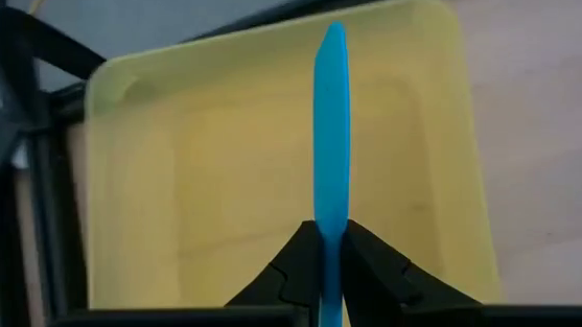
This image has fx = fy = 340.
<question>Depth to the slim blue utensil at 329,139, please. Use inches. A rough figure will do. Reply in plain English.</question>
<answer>From the viewpoint of this photo, the slim blue utensil at 329,139 is 4 in away.</answer>
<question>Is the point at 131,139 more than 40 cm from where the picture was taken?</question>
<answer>No.</answer>
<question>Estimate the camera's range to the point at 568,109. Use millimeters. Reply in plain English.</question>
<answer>The range from the camera to the point at 568,109 is 196 mm.</answer>
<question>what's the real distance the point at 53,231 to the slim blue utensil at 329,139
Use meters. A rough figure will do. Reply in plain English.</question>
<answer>Measured point to point, the point at 53,231 and the slim blue utensil at 329,139 are 0.22 m apart.</answer>
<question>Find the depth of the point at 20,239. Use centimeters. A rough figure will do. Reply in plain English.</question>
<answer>The z-distance from the camera to the point at 20,239 is 24 cm.</answer>
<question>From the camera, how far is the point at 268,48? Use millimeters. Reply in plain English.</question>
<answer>The point at 268,48 is at a depth of 211 mm.</answer>
